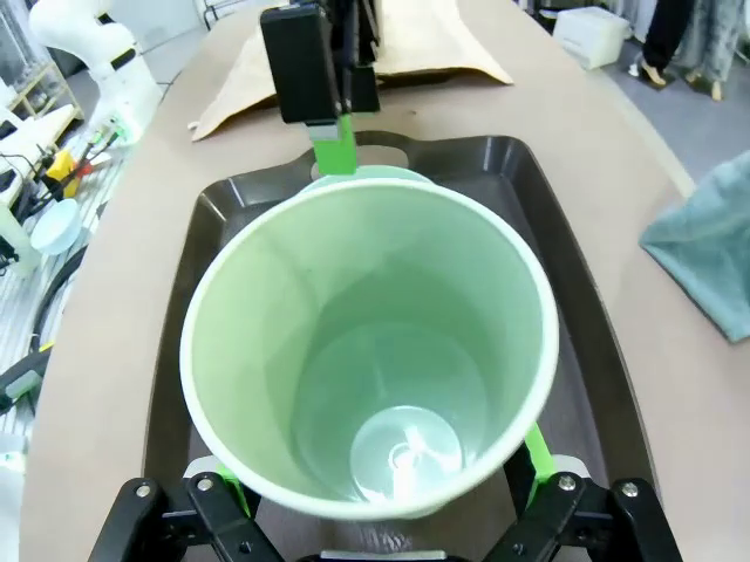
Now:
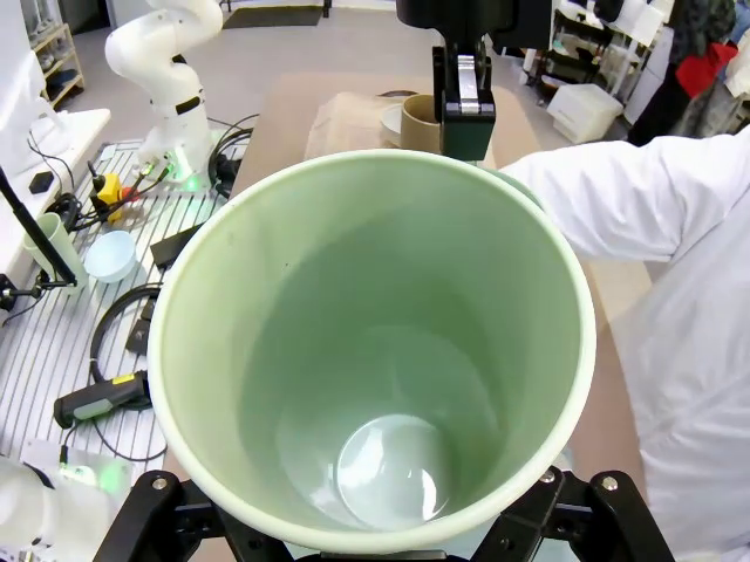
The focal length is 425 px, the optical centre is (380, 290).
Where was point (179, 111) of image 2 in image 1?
[116, 67]
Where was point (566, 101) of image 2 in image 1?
[570, 26]
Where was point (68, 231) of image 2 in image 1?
[22, 217]
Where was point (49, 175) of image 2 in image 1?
[11, 172]
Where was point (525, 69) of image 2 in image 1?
[522, 8]
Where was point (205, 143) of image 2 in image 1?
[151, 96]
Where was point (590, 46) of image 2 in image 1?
out of view
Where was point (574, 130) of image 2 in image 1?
[585, 55]
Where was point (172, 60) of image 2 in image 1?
[99, 20]
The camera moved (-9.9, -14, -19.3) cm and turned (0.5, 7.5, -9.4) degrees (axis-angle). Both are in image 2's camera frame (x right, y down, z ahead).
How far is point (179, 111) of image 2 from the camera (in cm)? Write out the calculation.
Match in image 1: (116, 67)
Lens distortion: too large to triangulate
Depth by eye ≈ 75.8 cm
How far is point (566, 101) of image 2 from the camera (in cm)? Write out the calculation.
Match in image 1: (570, 26)
Lens distortion: too large to triangulate
Depth by eye ≈ 223.0 cm
